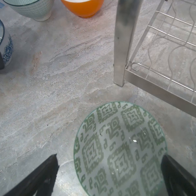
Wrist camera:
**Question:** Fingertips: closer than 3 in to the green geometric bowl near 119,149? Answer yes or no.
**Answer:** No.

